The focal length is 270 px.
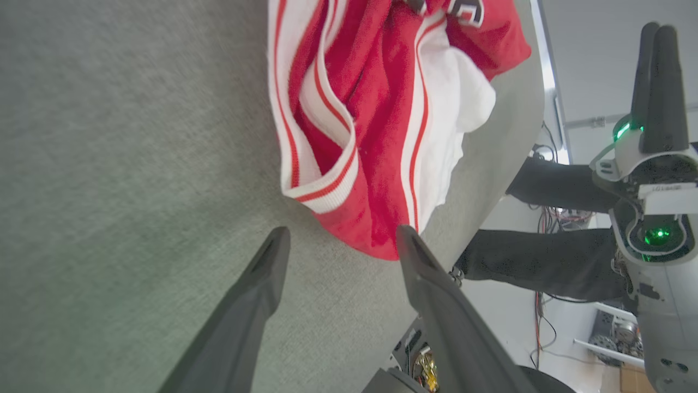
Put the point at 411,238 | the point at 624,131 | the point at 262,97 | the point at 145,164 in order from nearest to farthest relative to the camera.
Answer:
the point at 411,238 < the point at 145,164 < the point at 262,97 < the point at 624,131

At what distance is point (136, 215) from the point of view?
0.389ft

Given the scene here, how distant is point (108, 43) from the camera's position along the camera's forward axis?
0.369ft

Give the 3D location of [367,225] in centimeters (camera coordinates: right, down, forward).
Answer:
(1.1, 2.0, 14.4)

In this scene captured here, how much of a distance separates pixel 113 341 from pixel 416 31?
8.93 inches

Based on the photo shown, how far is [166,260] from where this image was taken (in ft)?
0.412

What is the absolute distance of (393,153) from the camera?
0.159 metres

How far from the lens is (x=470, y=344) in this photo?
0.203ft

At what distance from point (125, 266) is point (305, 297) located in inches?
3.86

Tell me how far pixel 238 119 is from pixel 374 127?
7.7 centimetres

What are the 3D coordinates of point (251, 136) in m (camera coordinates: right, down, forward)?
(-0.052, -0.028, 0.147)

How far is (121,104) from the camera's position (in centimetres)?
11.5

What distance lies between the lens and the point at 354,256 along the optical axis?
196 mm

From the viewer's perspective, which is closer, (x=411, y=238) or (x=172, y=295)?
(x=411, y=238)

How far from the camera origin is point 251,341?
6.6 cm

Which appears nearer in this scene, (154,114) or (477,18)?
(154,114)

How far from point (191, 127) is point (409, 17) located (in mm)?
141

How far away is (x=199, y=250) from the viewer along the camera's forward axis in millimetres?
134

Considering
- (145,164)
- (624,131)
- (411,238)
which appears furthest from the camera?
(624,131)

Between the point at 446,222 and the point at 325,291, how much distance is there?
0.146 meters

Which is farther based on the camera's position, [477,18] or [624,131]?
[624,131]

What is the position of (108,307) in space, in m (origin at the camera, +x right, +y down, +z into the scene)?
(-0.104, 0.052, 0.113)

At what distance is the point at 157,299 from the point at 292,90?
0.121 metres
